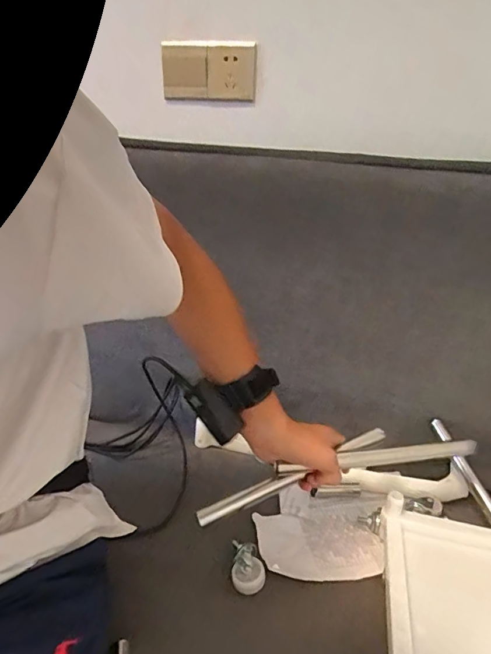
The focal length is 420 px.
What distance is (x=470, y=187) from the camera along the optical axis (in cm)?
60.3

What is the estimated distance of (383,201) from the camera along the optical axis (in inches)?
24.68

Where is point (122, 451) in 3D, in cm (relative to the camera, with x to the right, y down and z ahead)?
(-20.5, 20.7, 70.4)

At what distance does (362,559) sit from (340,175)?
54.1 centimetres

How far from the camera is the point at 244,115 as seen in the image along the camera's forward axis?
0.804 metres

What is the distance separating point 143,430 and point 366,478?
37.6 centimetres

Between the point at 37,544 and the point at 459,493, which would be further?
the point at 459,493

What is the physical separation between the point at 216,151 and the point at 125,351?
365 millimetres

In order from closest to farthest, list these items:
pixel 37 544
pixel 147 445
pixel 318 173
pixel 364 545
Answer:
pixel 37 544 < pixel 364 545 < pixel 318 173 < pixel 147 445

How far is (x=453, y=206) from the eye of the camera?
61.1 centimetres

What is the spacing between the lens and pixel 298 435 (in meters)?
0.482

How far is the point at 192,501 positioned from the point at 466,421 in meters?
0.434

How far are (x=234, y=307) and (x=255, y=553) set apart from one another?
31.0 cm

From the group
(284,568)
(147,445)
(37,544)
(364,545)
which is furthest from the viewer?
(147,445)

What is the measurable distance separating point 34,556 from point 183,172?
542mm

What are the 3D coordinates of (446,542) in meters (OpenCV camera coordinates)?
(0.257, 0.275, 0.540)

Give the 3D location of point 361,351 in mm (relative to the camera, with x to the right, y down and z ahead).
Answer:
(182, 39, 664)

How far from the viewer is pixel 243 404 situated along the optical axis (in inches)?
18.31

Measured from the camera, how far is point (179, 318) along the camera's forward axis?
1.487 ft

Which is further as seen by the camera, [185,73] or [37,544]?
[185,73]

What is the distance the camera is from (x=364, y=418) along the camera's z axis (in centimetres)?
70.6

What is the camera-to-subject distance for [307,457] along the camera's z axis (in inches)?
18.95

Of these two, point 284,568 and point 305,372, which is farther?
point 305,372
